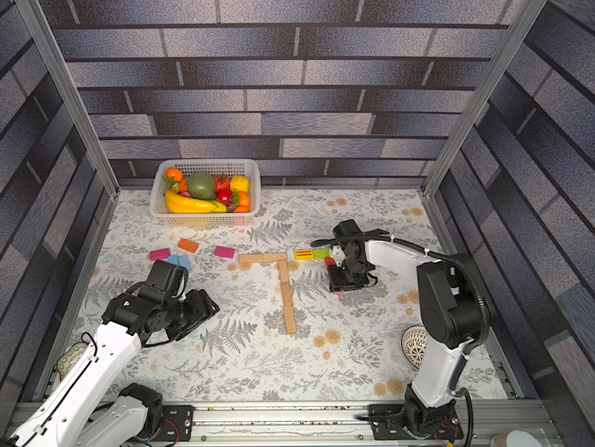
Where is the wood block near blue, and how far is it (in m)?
(284, 274), 1.002 m
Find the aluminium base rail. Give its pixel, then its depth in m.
(518, 438), 0.691 m
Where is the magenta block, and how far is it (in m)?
(218, 251), 1.049 m
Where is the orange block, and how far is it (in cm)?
(189, 246), 107.3 cm
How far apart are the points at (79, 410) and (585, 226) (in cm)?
96.6
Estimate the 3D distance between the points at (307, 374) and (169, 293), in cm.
43.6
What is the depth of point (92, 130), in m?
1.07
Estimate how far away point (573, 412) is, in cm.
70.8
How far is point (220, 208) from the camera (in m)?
1.09
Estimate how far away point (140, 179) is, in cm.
124.5
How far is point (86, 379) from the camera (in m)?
0.45
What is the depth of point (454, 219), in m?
1.14
